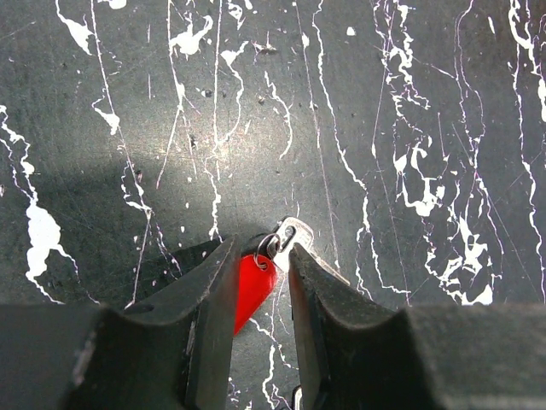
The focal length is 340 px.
Q1. Guess how far the red-tagged key located at <257, 282> is from the lens. Measure in cm. No need to be exact. Just the number.
A1. 15

